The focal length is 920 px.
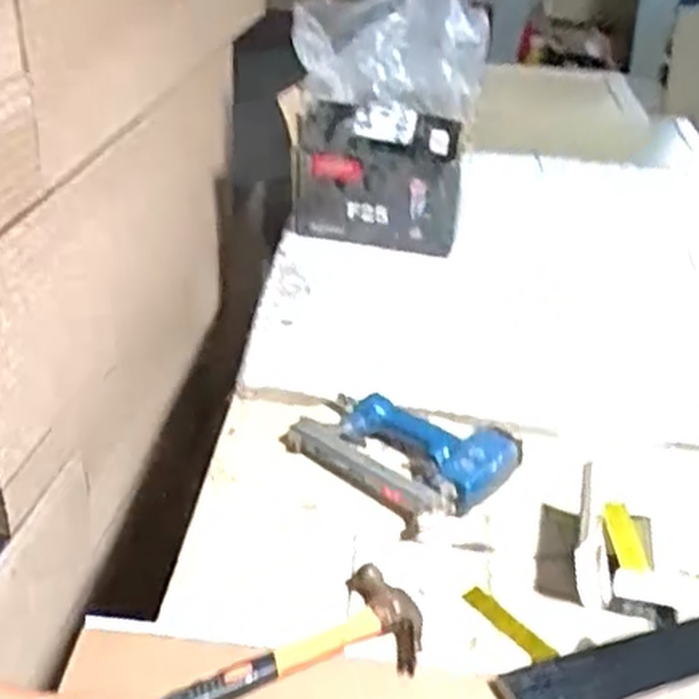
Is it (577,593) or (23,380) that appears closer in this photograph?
(577,593)

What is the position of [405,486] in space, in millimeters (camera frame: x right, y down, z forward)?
(52, 127, 858)

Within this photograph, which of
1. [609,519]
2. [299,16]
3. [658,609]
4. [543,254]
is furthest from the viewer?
[543,254]

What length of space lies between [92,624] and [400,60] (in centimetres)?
73.3

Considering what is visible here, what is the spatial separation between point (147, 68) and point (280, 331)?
340mm

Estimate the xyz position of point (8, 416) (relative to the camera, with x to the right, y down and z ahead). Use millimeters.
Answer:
(-332, 66, 890)

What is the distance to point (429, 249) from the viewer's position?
49.37 inches

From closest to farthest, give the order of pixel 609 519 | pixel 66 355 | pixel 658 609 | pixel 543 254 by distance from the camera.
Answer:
pixel 658 609, pixel 609 519, pixel 66 355, pixel 543 254

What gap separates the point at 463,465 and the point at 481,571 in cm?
9.4

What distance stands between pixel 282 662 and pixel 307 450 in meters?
0.242

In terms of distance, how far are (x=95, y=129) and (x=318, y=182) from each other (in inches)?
12.44

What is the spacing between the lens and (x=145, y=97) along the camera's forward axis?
1.043m

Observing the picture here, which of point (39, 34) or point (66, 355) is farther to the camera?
point (66, 355)

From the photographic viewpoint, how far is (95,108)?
100.2cm

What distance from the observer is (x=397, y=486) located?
859 millimetres

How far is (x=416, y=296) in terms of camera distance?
1.238 metres

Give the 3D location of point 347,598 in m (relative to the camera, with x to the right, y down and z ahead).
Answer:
(-0.001, 0.206, 0.763)

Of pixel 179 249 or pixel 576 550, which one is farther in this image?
pixel 179 249

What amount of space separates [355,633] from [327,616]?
2.7 cm

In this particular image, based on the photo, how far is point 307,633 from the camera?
726mm

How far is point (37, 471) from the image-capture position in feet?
3.149

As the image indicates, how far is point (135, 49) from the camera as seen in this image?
3.231 ft

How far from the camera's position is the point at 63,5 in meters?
0.847
